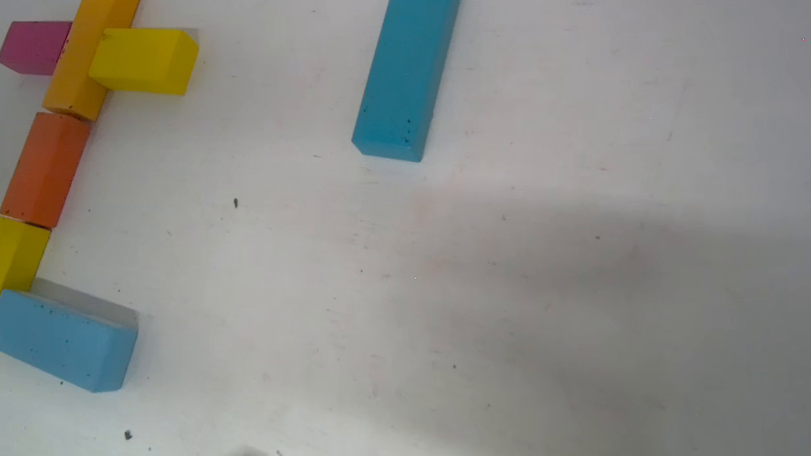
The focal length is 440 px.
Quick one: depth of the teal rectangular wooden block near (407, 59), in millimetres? Maybe 193 mm.
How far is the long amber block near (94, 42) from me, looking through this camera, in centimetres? The depth is 26.0 cm.
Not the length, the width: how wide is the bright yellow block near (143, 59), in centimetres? I'd put it at 3.3 cm.
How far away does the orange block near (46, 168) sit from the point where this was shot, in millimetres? It's about 247 mm away.
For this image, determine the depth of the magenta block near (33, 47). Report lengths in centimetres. Somewhere near 27.6 cm.
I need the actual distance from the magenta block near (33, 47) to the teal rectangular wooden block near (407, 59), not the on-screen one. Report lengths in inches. 9.8 in
